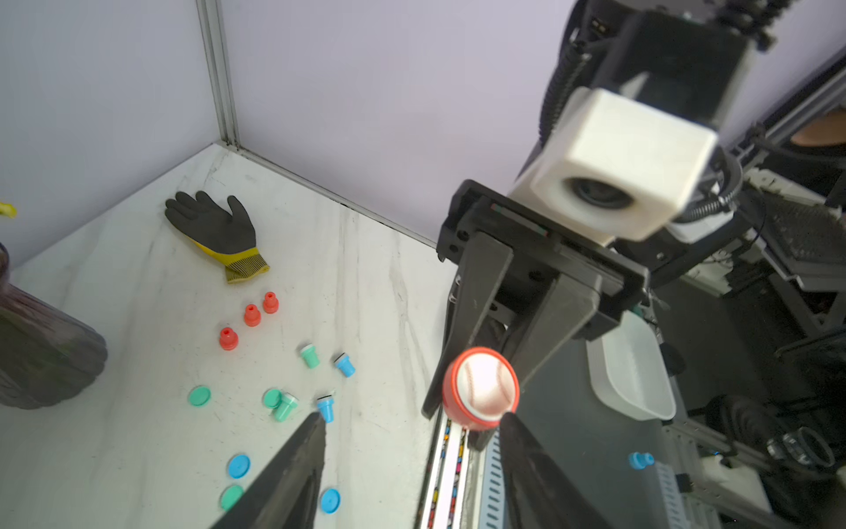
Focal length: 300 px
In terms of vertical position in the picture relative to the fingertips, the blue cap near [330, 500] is further down.
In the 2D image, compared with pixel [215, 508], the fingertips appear higher.
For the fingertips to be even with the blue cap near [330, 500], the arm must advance 16.7 cm.
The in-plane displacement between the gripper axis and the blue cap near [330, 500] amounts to 12.0 cm left and 38.1 cm down.
